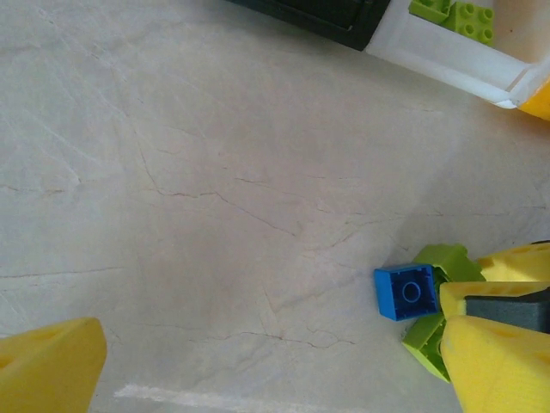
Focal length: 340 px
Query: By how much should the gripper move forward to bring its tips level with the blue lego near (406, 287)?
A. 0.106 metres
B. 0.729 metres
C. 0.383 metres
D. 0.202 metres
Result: A.
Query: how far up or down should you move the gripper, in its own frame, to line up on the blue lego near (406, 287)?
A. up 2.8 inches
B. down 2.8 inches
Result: B.
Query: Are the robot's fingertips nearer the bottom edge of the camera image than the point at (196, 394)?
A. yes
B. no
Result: B.
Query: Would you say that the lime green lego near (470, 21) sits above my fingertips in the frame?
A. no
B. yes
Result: B.
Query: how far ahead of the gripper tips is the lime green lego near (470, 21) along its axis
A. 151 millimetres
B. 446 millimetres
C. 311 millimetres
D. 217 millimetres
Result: D.
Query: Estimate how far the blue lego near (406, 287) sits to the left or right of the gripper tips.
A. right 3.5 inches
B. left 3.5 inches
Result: A.
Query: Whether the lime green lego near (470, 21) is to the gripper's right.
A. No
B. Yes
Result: B.
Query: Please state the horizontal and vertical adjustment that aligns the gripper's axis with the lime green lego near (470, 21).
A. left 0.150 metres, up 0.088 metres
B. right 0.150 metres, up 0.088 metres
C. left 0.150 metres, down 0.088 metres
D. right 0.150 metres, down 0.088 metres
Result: B.
